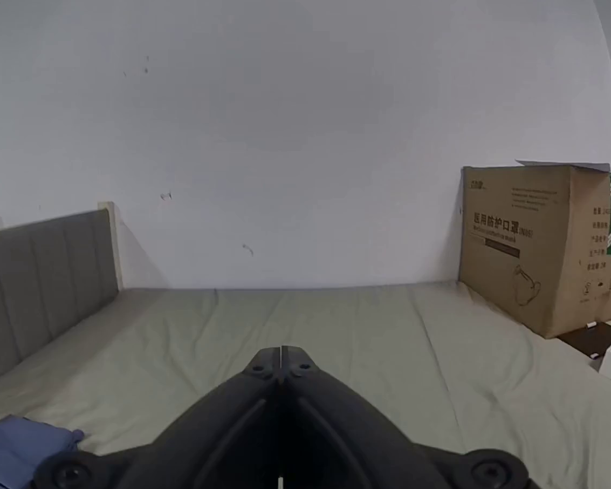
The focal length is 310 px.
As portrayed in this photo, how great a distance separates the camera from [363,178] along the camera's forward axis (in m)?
1.190

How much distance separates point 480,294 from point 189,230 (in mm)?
1202

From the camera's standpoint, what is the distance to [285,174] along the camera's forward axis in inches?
45.89

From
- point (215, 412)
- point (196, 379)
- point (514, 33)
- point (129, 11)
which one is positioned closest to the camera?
point (215, 412)

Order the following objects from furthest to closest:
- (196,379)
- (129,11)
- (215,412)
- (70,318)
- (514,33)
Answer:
1. (514,33)
2. (129,11)
3. (70,318)
4. (196,379)
5. (215,412)

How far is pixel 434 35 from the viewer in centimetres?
106.9

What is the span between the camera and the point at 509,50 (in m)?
1.091

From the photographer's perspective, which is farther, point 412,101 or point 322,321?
point 412,101

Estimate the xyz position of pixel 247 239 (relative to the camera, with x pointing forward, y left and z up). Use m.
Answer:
(1.210, 0.232, 0.017)

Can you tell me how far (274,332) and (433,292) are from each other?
2.147ft

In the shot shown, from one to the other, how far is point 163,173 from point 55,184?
1.943ft

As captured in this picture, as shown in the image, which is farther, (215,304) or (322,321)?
(215,304)

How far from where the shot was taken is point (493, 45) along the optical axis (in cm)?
108.4

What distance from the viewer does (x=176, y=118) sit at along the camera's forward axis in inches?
42.85

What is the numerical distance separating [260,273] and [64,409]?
88.5 centimetres

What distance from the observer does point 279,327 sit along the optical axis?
900 millimetres

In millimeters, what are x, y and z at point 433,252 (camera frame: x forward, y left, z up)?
(1274, -561, -39)

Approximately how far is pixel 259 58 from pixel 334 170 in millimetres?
547

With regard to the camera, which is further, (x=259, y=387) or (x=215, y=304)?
(x=215, y=304)

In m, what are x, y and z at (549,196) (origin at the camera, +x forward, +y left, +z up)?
(0.717, -0.724, 0.125)

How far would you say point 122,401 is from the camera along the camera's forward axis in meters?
0.511

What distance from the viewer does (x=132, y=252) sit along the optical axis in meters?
1.189

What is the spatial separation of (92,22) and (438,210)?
1.825 m
